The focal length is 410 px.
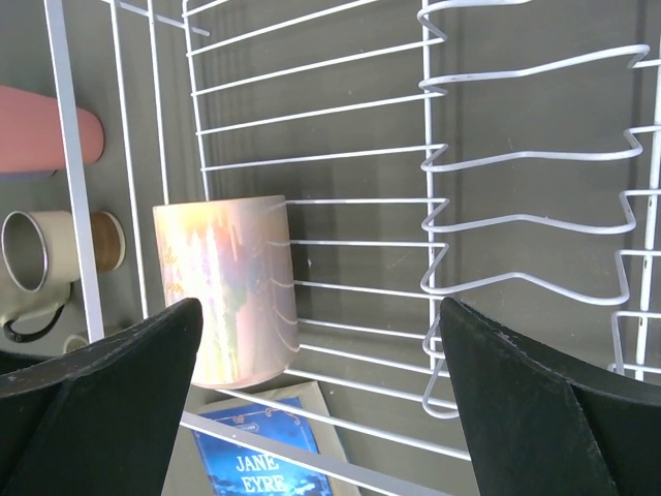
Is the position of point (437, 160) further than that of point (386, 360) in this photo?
No

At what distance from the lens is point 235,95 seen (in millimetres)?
329

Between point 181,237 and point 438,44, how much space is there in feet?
0.640

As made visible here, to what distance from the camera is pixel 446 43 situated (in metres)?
0.247

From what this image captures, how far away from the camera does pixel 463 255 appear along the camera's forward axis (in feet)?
0.856

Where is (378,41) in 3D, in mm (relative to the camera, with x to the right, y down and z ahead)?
(32, -139, 266)

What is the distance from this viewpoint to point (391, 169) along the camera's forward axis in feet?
0.902

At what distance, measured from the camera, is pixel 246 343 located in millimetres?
239

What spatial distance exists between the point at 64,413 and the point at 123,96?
0.270m

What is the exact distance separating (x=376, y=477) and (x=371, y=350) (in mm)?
121

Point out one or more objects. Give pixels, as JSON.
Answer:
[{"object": "white wire dish rack", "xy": [72, 155]}]

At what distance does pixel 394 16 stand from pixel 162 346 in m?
0.247

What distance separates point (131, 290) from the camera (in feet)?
1.429

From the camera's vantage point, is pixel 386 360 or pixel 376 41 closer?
pixel 376 41

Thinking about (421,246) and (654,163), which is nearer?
(654,163)

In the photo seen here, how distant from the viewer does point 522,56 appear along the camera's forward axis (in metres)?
0.228

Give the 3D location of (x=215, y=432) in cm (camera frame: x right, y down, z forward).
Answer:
(-6.6, 10.3, 23.0)

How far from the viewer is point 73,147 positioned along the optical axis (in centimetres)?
26.0
